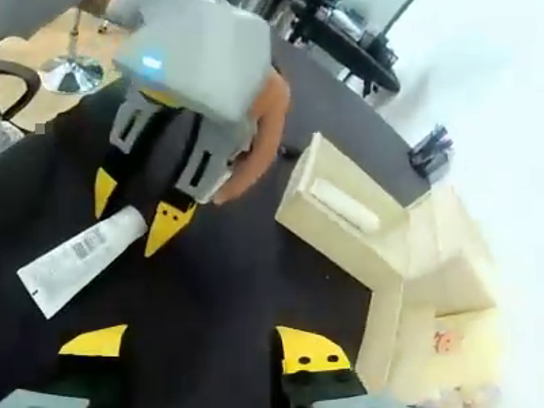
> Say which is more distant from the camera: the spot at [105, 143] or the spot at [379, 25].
The spot at [379, 25]
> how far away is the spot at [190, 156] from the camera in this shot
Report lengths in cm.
18.5 cm
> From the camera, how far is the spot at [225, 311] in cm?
24.7 cm
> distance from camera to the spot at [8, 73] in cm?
40.1 cm
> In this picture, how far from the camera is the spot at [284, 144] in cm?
42.4 cm
